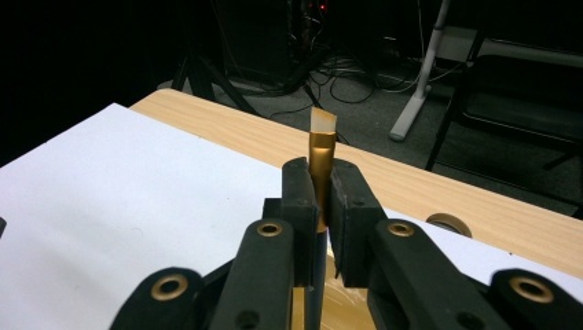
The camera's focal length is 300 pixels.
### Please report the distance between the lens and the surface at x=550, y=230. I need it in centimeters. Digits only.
32.6

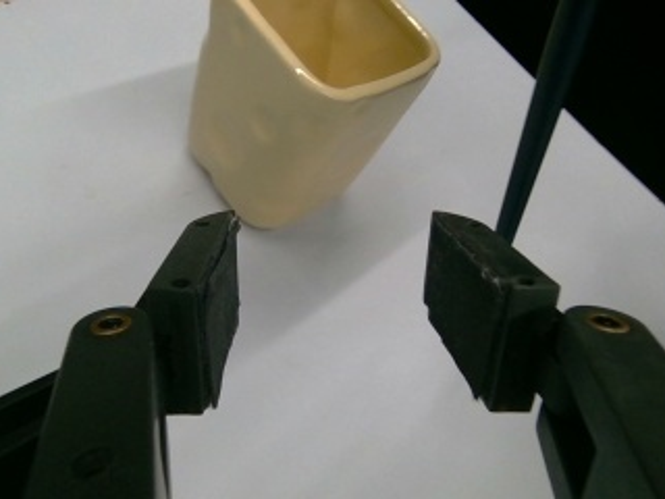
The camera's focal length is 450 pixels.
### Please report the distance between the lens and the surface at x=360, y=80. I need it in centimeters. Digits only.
25.0

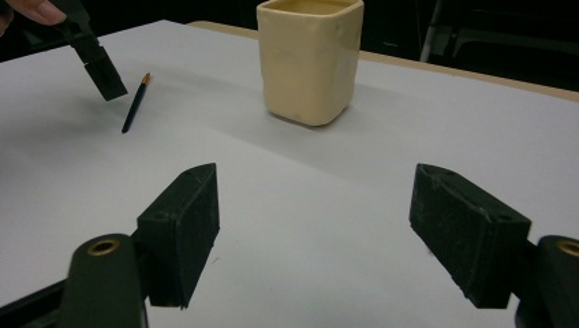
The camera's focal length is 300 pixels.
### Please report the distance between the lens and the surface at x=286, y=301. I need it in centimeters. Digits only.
17.3

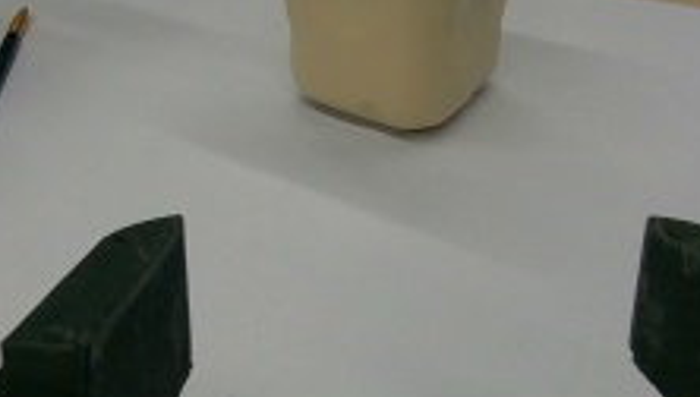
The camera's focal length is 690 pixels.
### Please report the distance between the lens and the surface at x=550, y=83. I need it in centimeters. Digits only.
34.9

